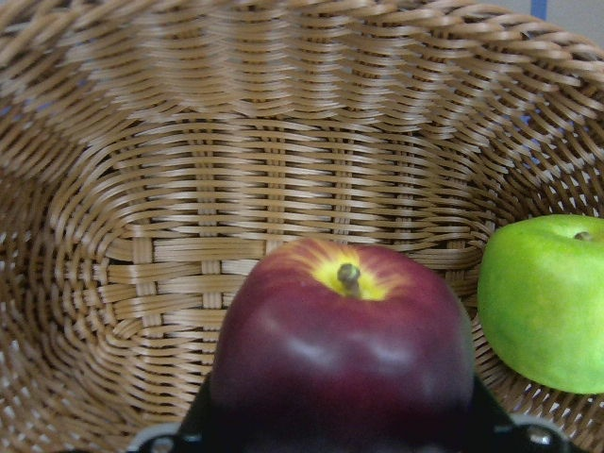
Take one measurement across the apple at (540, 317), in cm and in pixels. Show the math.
Physical size ≈ 7.6 cm
Edge pixels: (540, 216), (540, 383)
Size in the image = 383 − 216 = 167 px
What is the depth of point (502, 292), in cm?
19.4
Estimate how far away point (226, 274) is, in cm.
21.7
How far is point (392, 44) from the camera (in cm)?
17.9
